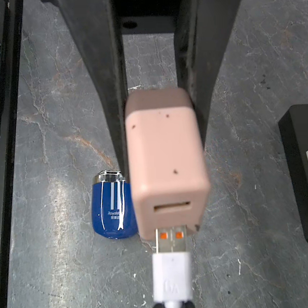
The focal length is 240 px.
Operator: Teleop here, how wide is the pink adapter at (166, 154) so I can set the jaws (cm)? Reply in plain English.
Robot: I'd say 2.5cm.
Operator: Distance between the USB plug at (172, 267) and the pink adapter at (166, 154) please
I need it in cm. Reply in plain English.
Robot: approx 3.9cm
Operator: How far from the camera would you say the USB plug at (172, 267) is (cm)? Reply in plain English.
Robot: Around 8.8cm.
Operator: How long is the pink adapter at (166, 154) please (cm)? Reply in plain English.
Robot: Probably 4.9cm.
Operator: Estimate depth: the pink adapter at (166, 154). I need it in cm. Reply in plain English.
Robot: Around 7.8cm.
